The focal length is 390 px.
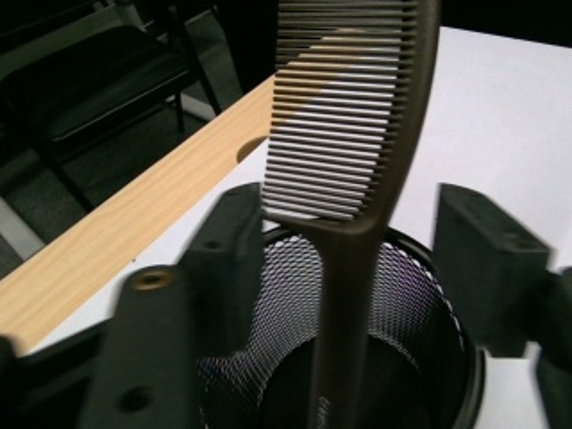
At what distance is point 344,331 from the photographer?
0.105 meters

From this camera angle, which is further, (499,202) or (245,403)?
(499,202)

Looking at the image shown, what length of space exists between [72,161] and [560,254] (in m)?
1.599

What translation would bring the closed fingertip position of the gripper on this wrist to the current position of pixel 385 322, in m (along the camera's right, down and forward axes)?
(0.028, 0.045, 0.074)

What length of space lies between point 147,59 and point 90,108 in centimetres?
19.3

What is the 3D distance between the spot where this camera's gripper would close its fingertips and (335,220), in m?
0.015

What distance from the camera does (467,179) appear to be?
0.878ft

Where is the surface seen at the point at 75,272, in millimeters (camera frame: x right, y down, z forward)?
(-155, 43, 304)

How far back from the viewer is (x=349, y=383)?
112 mm

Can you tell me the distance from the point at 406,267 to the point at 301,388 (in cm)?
9.5

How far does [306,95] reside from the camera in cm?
9.9

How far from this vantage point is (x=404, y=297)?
15.1 cm

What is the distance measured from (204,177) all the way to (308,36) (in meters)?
0.263

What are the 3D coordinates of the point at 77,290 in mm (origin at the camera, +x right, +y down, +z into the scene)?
(-148, 54, 293)

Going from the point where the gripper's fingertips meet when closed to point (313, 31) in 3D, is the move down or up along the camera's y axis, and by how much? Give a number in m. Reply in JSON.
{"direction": "up", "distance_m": 0.054}

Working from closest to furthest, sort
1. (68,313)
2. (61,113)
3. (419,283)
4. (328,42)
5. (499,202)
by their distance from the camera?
(328,42), (419,283), (499,202), (68,313), (61,113)

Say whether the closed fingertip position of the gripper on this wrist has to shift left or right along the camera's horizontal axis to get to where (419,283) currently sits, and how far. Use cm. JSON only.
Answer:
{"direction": "right", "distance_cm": 2.6}

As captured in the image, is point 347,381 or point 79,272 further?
point 79,272

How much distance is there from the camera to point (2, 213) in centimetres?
132.2

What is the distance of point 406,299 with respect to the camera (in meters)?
0.151

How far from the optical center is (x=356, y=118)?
0.095 meters

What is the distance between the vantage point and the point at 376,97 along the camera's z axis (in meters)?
0.093

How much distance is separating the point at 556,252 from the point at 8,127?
6.280 feet

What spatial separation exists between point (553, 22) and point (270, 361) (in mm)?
969

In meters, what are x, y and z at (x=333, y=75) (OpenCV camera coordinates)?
(0.012, -0.035, 0.096)

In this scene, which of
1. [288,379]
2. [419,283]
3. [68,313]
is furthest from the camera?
[68,313]
